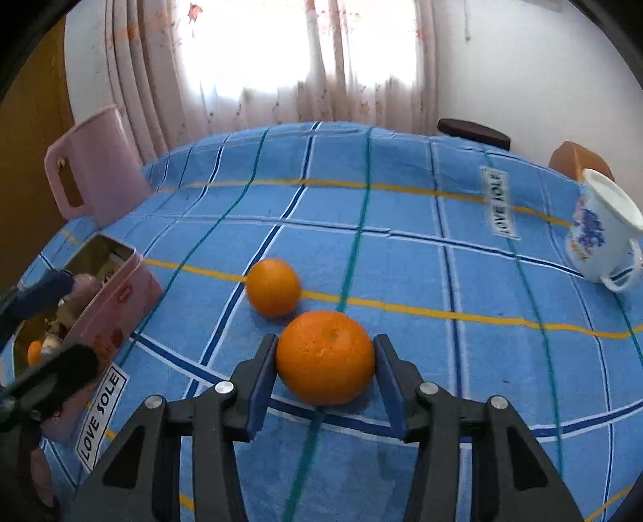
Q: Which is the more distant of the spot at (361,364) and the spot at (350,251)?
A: spot at (350,251)
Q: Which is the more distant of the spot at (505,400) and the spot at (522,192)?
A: spot at (522,192)
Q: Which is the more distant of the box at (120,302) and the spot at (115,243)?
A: spot at (115,243)
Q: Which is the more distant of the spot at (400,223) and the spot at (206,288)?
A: spot at (400,223)
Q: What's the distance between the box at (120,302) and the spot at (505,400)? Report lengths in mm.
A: 238
